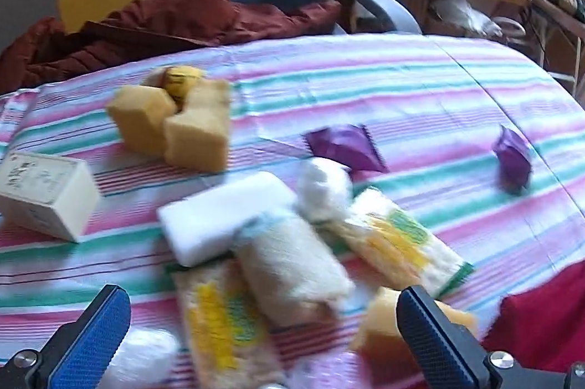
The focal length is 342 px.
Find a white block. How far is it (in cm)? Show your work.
Position in the image: (229, 218)
Edges: (168, 241), (288, 187)
Span in the image = √((288 - 168)² + (241 - 187)²) = 132 px
Actual span ≈ 9.7 cm
Distance from the camera = focal length × actual span / span in the image = 342 × 9.7 / 132 = 25.1 cm
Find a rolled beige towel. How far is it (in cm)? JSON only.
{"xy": [287, 267], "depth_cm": 19.5}
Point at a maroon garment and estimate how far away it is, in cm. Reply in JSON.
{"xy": [138, 23], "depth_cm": 51.0}
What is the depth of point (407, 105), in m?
0.36
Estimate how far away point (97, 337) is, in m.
0.09
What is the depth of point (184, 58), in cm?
44.0
